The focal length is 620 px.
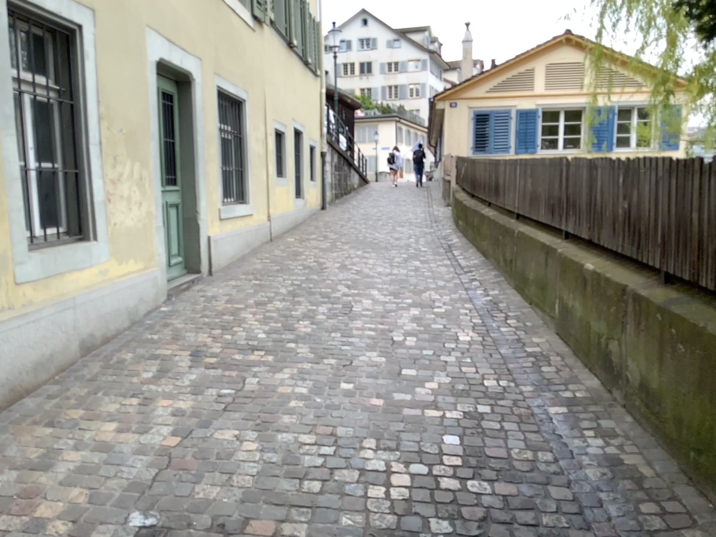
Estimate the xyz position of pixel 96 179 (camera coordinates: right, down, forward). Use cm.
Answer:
(-181, -62, 426)

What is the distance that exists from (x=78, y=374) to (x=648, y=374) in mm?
3234

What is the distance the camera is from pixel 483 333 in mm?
4935

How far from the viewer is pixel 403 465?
2851 millimetres

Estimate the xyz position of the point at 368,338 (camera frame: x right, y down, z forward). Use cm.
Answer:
(8, 53, 472)

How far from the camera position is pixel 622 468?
9.37 ft

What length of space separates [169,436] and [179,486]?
0.47m

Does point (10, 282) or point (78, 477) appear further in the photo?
point (10, 282)

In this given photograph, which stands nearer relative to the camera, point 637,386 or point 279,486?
point 279,486

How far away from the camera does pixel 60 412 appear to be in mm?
3239

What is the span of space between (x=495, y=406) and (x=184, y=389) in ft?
5.89

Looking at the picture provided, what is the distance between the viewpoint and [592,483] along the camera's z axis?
2743 millimetres

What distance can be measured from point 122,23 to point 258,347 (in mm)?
2661

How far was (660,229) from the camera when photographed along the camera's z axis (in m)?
3.17

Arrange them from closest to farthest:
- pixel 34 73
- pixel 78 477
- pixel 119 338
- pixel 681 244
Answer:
pixel 78 477 → pixel 681 244 → pixel 34 73 → pixel 119 338

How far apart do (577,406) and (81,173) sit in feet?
11.8

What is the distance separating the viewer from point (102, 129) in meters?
4.31

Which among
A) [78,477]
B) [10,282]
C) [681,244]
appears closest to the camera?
[78,477]

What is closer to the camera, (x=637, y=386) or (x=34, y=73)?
(x=637, y=386)

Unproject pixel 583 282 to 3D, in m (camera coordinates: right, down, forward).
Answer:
(1.48, 0.09, 4.12)

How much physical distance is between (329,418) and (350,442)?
0.94ft

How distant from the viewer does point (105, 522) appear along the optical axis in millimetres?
2330

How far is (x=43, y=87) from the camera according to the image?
399 cm
